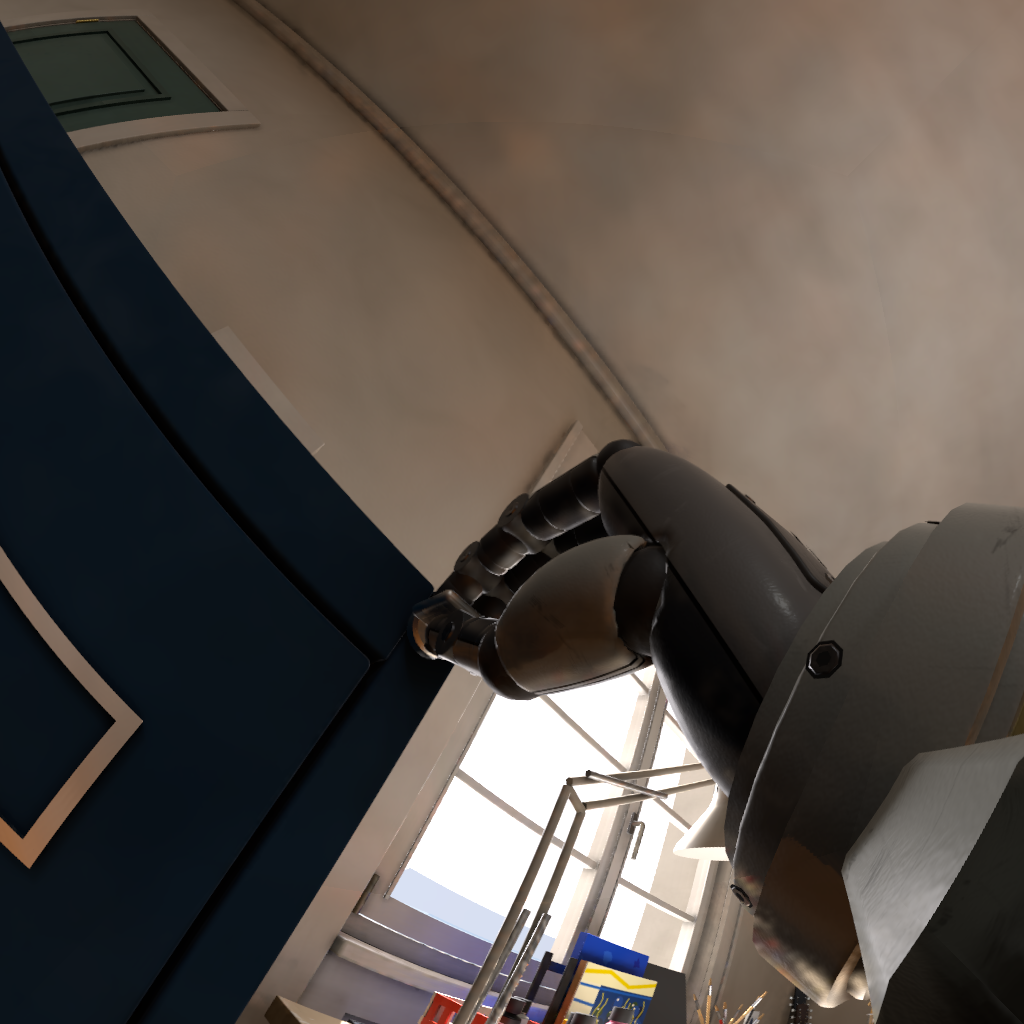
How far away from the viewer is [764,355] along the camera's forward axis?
1703mm

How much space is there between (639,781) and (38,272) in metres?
1.59

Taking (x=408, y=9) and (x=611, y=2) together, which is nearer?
(x=611, y=2)

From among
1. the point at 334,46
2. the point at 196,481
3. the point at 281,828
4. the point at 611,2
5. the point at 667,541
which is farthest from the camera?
the point at 334,46

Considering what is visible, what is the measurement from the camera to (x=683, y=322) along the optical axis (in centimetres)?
176.4

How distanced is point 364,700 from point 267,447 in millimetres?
87

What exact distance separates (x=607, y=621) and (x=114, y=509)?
5.03 inches

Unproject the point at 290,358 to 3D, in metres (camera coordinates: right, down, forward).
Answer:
(-0.478, -0.332, 0.966)

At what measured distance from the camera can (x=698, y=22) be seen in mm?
1034

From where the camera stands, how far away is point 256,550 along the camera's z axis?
133mm

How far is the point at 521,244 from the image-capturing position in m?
1.82

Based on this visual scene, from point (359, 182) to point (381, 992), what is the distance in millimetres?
2149

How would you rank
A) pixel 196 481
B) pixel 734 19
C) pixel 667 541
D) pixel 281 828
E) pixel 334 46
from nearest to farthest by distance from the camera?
pixel 667 541
pixel 281 828
pixel 196 481
pixel 734 19
pixel 334 46

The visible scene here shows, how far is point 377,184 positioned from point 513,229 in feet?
1.93

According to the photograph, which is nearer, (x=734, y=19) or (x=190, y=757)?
(x=190, y=757)

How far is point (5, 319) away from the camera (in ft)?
0.29

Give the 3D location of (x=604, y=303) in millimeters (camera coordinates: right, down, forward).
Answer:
(369, -832, 1843)

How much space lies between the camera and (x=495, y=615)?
157 millimetres

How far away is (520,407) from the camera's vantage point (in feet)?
4.96

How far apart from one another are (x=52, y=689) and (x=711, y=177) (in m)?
1.98

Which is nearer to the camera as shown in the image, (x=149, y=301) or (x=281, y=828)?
(x=281, y=828)

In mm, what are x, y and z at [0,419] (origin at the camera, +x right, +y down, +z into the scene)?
(-142, -26, 84)

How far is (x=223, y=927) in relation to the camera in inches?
3.13
